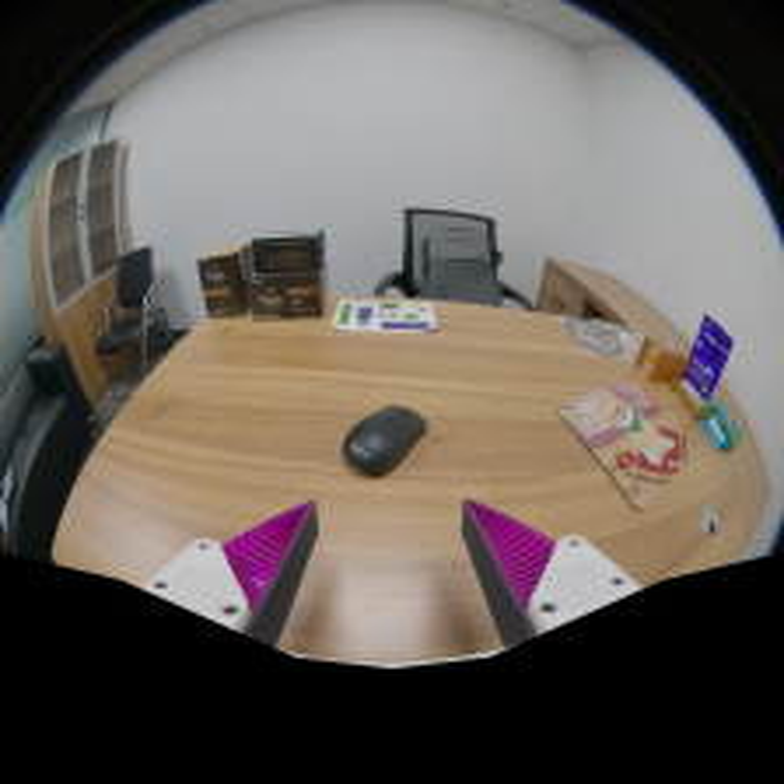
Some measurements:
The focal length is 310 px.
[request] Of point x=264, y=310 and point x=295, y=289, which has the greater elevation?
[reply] Point x=295, y=289.
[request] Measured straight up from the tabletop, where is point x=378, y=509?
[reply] 0.00 meters.
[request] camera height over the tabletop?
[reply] 0.27 meters.
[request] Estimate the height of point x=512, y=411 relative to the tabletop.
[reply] 0.00 meters.
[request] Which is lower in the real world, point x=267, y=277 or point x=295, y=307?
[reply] Point x=295, y=307.
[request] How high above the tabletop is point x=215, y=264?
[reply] 0.13 meters.
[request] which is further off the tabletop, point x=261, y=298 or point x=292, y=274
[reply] Point x=292, y=274.
